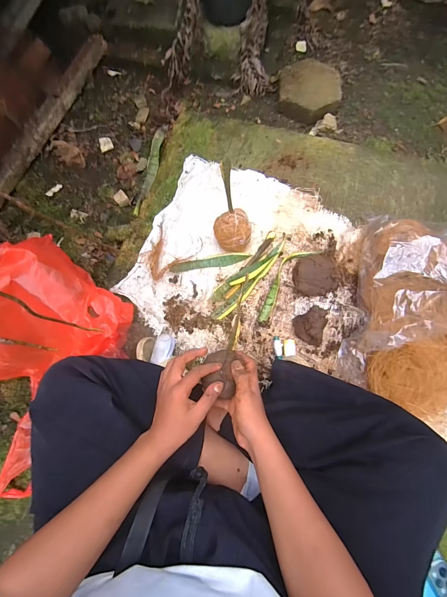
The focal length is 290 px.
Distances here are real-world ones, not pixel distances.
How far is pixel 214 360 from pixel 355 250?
1.659 feet

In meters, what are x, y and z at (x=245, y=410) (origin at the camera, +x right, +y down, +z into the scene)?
(0.032, 0.164, 0.423)

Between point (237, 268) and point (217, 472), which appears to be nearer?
point (217, 472)

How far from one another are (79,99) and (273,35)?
736 millimetres

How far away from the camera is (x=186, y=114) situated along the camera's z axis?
3.056 feet

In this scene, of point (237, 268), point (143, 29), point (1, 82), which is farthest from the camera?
point (143, 29)

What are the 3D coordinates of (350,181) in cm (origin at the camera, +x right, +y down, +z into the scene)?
(36.6, -33.7, 83.8)

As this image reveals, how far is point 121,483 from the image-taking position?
1.240 feet

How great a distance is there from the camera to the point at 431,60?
102.0 cm

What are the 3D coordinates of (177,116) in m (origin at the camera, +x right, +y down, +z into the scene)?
(-0.151, -0.597, 0.954)

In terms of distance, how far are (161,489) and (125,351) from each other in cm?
32.3

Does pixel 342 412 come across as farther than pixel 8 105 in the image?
No

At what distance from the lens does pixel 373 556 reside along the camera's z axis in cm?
36.1

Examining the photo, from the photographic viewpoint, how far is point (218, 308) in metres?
0.73

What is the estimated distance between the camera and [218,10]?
0.99 m

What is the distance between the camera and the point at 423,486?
1.289 ft

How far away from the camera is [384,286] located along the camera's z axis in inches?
25.33

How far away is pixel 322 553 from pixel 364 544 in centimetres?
7.5

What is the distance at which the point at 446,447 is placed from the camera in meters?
0.40

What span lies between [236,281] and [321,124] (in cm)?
61.4

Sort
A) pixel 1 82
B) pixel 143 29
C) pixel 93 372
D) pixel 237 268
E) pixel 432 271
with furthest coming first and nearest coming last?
pixel 143 29 → pixel 1 82 → pixel 237 268 → pixel 432 271 → pixel 93 372

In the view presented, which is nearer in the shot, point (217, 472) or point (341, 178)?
point (217, 472)

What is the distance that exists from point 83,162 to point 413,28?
1322mm
